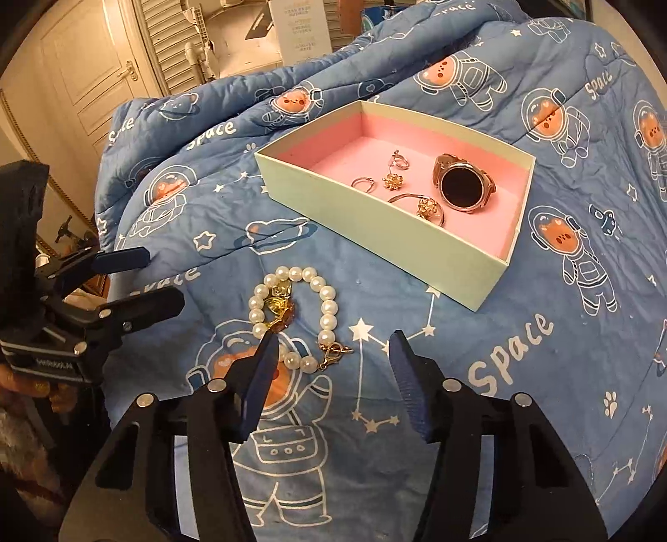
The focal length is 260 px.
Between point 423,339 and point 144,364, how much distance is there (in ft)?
0.60

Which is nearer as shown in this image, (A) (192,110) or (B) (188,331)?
(B) (188,331)

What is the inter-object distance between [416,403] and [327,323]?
0.249 feet

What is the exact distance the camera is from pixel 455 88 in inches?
8.64

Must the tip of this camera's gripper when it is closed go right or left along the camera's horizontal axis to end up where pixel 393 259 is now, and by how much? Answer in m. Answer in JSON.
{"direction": "right", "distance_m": 0.038}

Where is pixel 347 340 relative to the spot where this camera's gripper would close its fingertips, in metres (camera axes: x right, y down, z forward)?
(0.007, 0.004, 0.011)

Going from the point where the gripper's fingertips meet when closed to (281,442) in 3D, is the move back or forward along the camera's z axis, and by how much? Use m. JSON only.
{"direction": "back", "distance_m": 0.023}

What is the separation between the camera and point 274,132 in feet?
1.00

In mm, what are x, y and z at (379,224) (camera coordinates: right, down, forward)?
(28, -26, 146)

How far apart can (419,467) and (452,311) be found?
92mm

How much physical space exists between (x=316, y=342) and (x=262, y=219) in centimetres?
11.8

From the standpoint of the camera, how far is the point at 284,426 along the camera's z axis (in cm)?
11.2

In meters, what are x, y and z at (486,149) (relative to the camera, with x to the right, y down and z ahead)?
(0.143, -0.111, 0.188)

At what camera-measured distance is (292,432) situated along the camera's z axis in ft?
0.36

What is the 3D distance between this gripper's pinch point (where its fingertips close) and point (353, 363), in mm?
18

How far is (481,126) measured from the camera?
0.24 metres

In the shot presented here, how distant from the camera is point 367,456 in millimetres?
100

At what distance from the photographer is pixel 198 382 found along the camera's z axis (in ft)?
0.42

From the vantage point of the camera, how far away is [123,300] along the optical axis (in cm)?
9.8

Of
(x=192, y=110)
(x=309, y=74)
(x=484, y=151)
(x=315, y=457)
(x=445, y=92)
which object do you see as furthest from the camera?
(x=309, y=74)

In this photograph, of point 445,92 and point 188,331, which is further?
point 445,92

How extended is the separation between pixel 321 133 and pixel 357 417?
242mm

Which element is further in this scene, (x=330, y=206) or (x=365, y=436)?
(x=330, y=206)

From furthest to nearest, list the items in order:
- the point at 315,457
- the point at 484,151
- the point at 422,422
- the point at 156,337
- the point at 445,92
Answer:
the point at 445,92, the point at 484,151, the point at 156,337, the point at 315,457, the point at 422,422

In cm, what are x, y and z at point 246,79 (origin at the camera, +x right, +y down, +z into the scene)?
(-11.8, -26.0, 26.8)

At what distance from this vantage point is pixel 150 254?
0.633ft

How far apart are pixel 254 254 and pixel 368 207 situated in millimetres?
93
